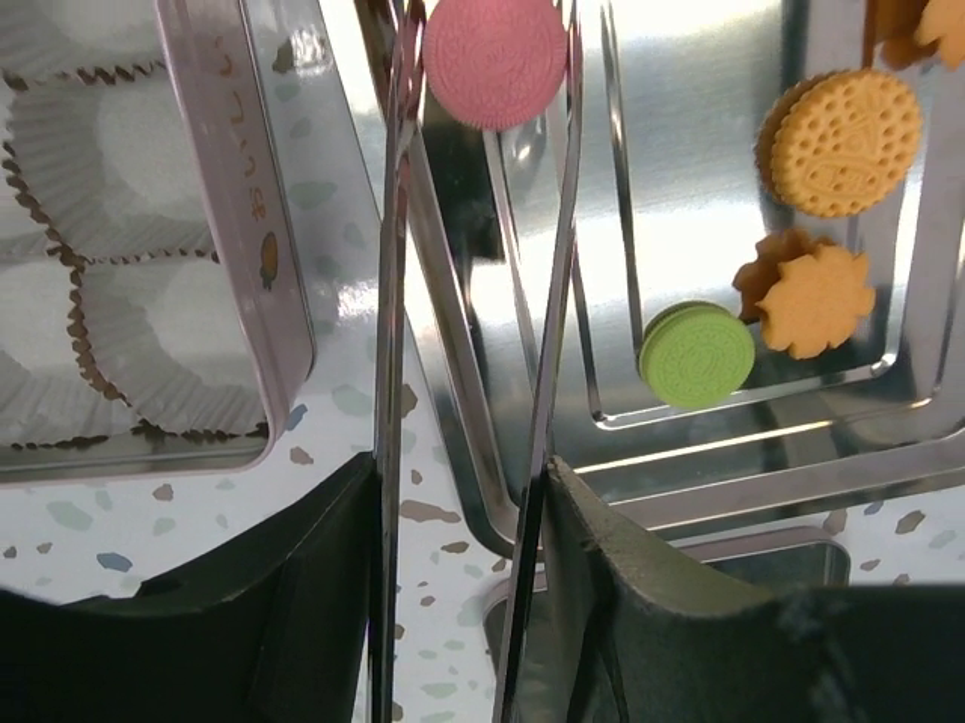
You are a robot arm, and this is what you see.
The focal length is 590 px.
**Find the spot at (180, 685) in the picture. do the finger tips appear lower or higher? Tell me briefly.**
In the picture, the finger tips appear higher than the spot at (180, 685).

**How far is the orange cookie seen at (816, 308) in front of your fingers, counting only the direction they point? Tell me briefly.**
81 millimeters along the approach axis.

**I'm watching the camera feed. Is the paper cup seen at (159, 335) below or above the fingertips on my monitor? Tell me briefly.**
In the image, the paper cup seen at (159, 335) is above the fingertips.

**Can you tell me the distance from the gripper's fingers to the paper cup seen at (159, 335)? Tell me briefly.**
I estimate 145 millimeters.

